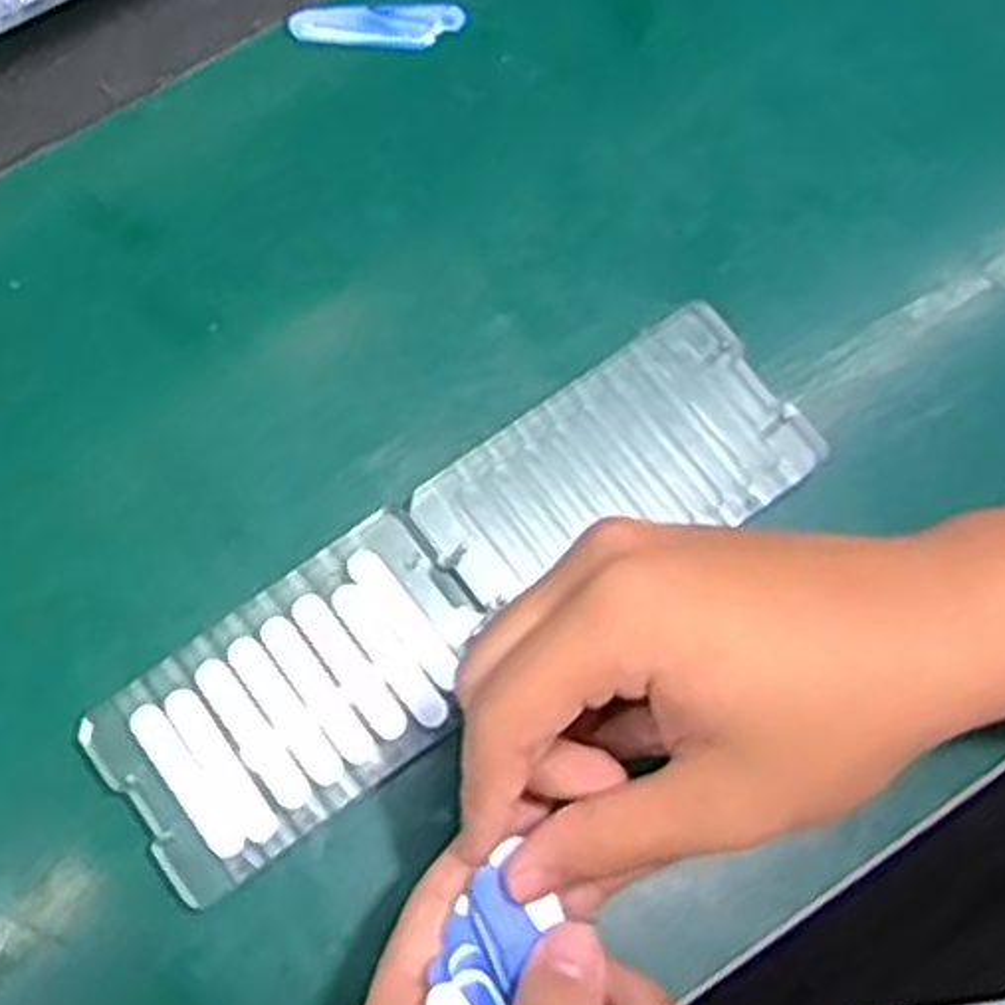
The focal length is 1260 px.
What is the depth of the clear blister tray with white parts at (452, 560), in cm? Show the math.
Opposite edges: (141, 815), (759, 376)
Actual size ~ 23.9 cm
Size in pixels = sqrt((759 - 141)**2 + (815 - 376)**2) = 758 px
Depth = focal length * actual size / size in pixels = 1260 * 23.9 / 758 = 39.7 cm
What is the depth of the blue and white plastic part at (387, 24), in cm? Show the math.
Opposite edges: (286, 24), (467, 24)
Actual size ~ 6.5 cm
Size in pixels = 467 - 286 = 181 px
Depth = focal length * actual size / size in pixels = 1260 * 6.5 / 181 = 45.2 cm
